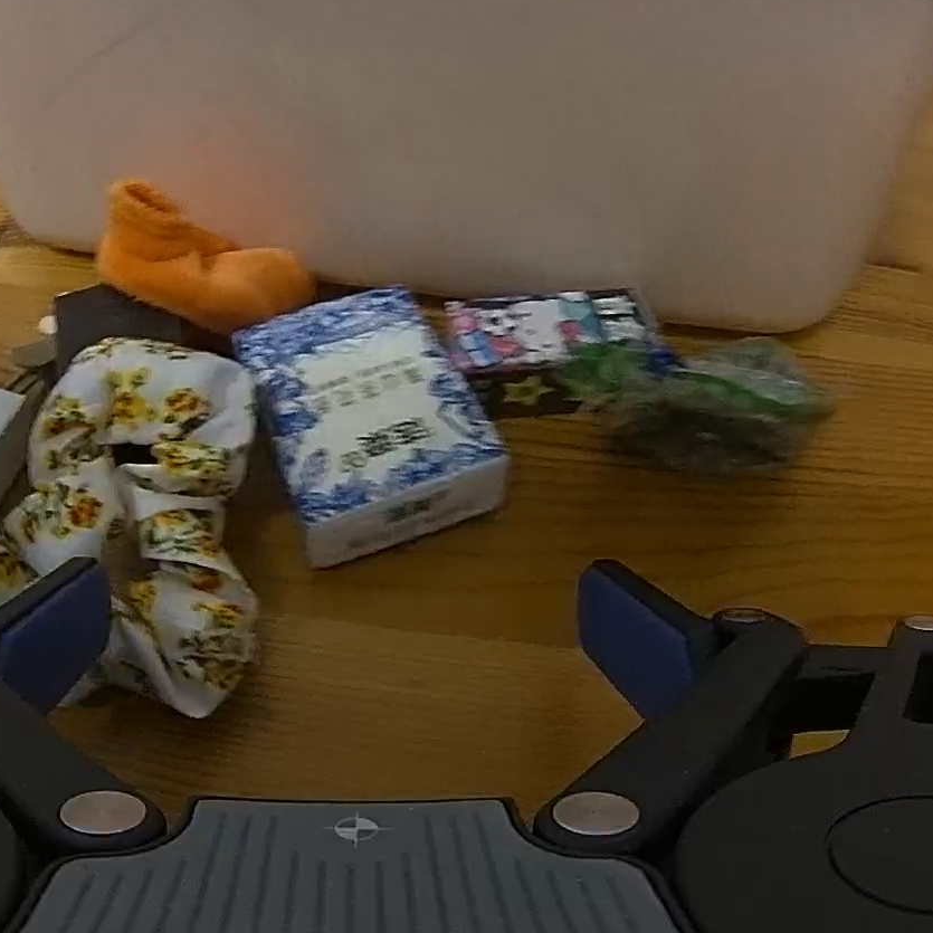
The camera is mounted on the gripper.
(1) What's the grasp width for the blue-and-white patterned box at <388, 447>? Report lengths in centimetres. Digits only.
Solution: 4.6
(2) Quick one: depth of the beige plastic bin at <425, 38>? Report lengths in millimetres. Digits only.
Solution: 166
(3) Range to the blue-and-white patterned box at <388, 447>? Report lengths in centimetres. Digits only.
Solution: 18.2
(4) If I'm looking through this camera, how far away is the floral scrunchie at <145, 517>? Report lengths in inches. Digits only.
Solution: 6.5
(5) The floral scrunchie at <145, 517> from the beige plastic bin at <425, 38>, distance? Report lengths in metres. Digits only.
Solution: 0.115
